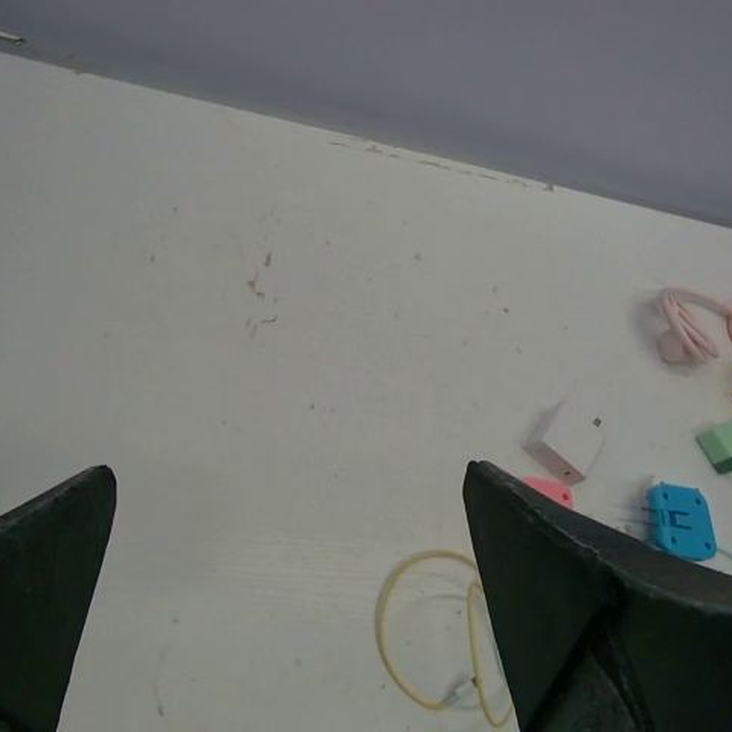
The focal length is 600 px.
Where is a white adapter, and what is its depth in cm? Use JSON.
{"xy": [566, 441], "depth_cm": 53.7}
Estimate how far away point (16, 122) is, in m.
0.57
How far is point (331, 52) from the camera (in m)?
0.63
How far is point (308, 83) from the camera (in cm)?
66.9
